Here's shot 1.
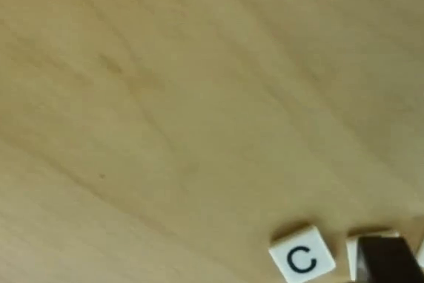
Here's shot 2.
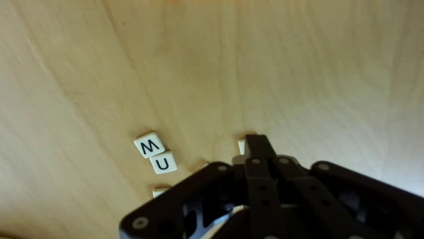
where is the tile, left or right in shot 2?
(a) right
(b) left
b
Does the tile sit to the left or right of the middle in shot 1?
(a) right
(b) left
a
